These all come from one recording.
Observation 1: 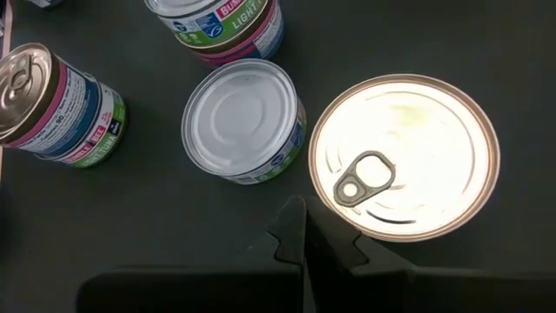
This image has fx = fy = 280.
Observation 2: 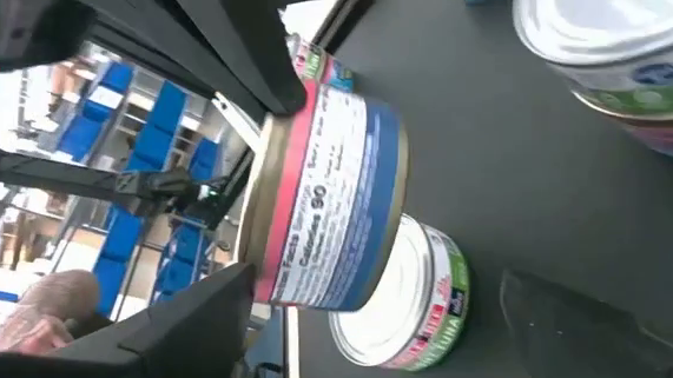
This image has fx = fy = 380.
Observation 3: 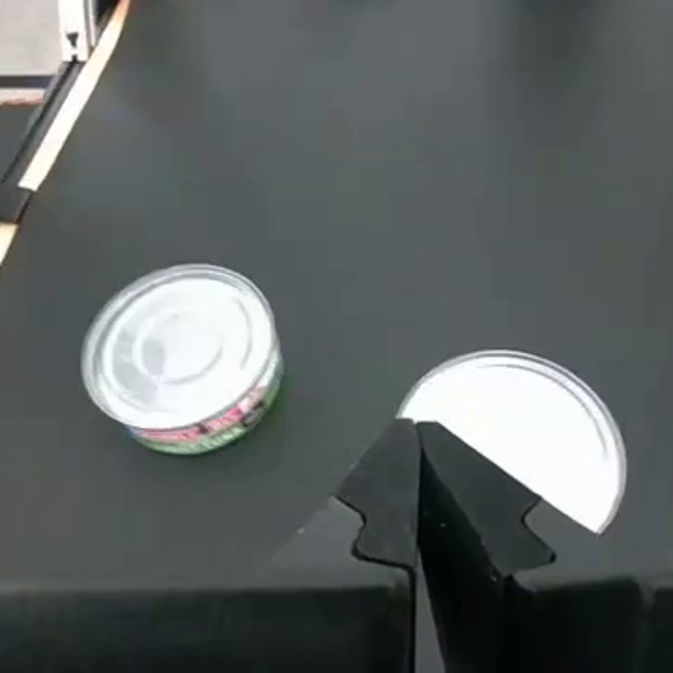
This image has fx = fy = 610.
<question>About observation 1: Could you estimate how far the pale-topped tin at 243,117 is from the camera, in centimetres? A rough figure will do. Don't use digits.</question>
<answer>Nineteen centimetres</answer>
